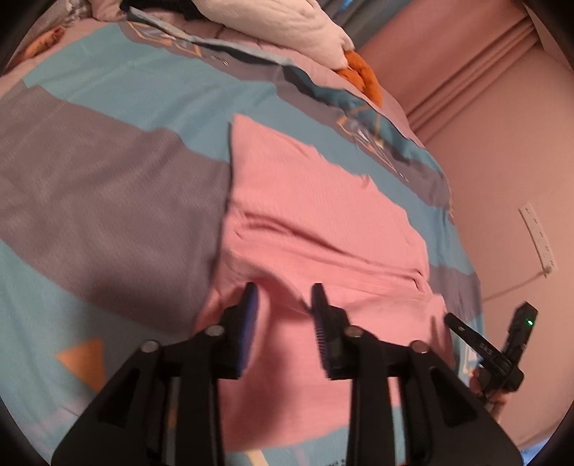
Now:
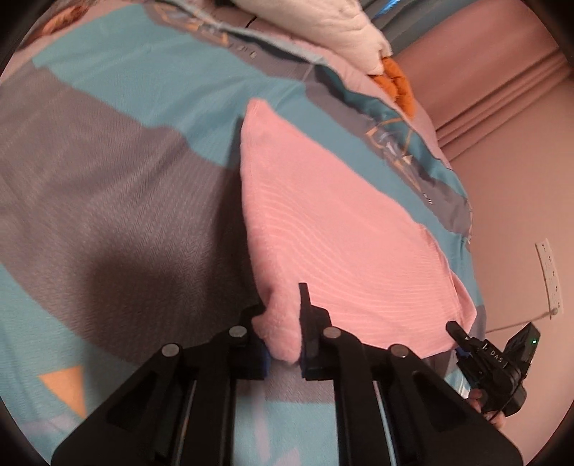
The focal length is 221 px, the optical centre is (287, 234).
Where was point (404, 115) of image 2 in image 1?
[372, 103]
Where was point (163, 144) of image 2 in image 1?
[161, 142]
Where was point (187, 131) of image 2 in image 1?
[179, 131]
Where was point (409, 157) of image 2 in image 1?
[381, 140]
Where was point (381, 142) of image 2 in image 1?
[352, 130]
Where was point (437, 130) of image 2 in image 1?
[409, 112]
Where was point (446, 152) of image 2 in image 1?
[419, 134]
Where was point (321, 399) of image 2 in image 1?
hidden
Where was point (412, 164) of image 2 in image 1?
[384, 147]
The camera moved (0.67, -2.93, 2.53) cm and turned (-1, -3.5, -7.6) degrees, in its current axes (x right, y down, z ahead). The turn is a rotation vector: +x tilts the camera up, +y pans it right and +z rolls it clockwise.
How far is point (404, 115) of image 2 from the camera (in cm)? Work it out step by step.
In image 1: (372, 103)
Lens distortion: too large to triangulate
Depth: about 47.1 cm
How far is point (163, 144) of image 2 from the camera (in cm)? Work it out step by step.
In image 1: (161, 142)
Lens distortion: too large to triangulate
Depth: about 14.9 cm
